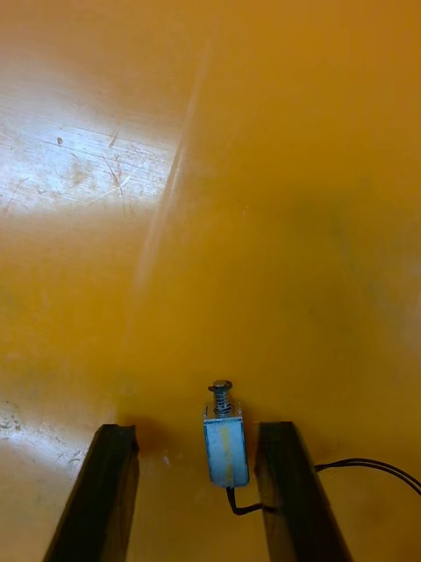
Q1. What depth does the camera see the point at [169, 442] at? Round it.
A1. 4 inches

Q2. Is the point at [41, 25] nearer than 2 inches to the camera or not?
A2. no

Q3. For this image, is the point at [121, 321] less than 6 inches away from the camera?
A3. yes

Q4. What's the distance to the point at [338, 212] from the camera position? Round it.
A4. 4 inches

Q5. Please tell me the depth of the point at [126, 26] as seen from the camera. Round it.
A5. 4 inches

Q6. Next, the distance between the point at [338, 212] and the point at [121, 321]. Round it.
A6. 3 inches

